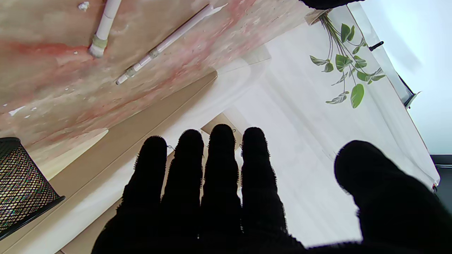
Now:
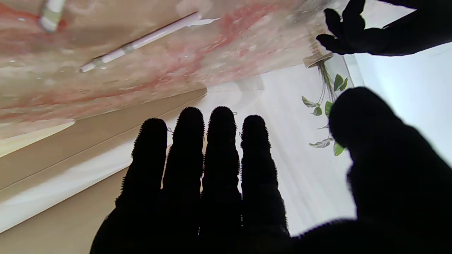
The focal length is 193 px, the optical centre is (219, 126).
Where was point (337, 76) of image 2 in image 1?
[343, 25]
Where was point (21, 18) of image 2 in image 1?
[75, 52]
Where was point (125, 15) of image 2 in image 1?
[151, 25]
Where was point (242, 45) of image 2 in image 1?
[247, 21]
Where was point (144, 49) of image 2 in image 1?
[165, 50]
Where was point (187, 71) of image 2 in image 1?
[199, 59]
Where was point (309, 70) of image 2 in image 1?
[313, 26]
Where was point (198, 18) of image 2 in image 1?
[211, 9]
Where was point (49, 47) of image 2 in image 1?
[94, 69]
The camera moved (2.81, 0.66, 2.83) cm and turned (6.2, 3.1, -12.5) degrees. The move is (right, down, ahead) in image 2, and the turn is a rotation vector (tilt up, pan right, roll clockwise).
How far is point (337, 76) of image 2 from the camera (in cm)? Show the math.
In image 1: (343, 25)
Lens distortion: small
Corrected for the turn = (343, 25) rotated by (-6.2, -3.1, 12.5) degrees = (339, 78)
Disparity in x = 339 − 337 = 2 px, too small to triangulate
Estimated depth ≈ 89.8 cm
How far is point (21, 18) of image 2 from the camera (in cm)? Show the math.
In image 1: (75, 52)
Lens distortion: too large to triangulate
Estimated depth ≈ 13.9 cm
